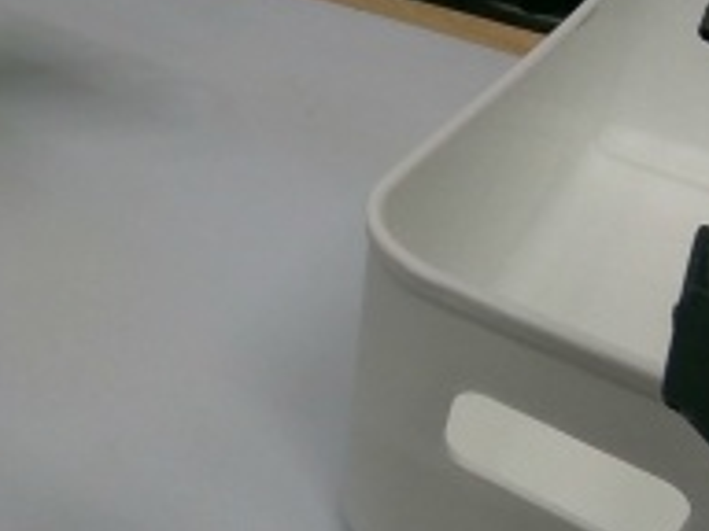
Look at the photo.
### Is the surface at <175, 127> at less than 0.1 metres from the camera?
No

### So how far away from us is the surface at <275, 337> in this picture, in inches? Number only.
10

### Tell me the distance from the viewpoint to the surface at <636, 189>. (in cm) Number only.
35

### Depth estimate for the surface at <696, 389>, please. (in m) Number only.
0.09

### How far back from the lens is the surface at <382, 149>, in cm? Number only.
36

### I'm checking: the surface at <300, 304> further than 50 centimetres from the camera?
No

